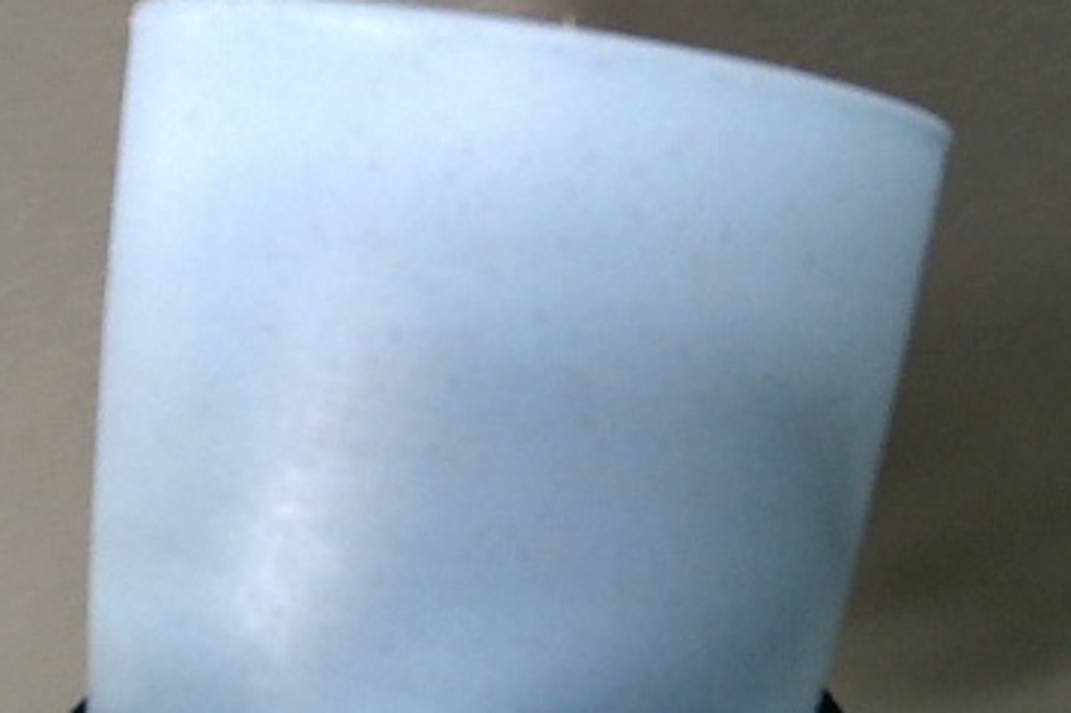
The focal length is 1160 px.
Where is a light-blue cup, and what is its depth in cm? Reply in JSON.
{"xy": [505, 323], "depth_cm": 7.8}
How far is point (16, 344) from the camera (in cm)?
22.5
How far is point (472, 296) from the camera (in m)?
0.078
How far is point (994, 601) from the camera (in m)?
0.167
